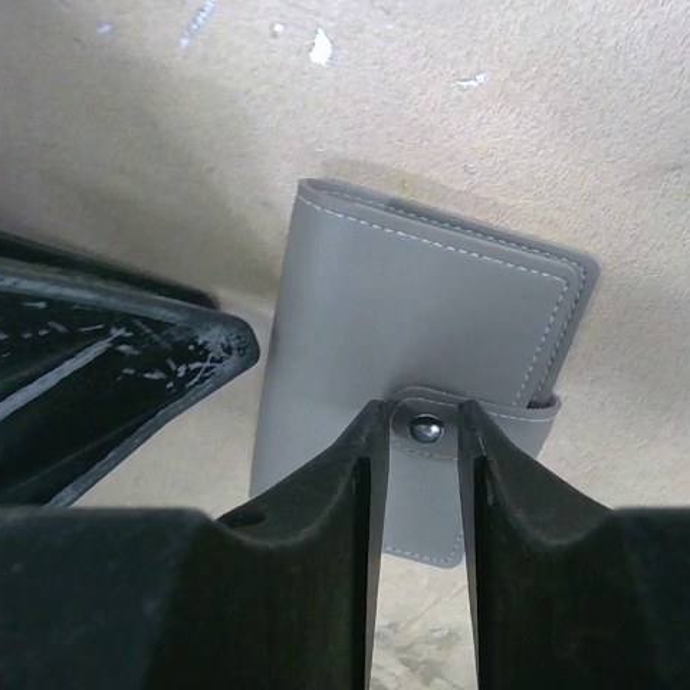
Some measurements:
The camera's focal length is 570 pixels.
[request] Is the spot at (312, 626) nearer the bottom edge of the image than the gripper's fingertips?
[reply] Yes.
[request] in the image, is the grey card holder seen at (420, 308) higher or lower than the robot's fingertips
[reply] In the image, the grey card holder seen at (420, 308) appears higher than the robot's fingertips.
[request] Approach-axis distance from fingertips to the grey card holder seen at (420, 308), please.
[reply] About 2.2 centimetres along the axis.
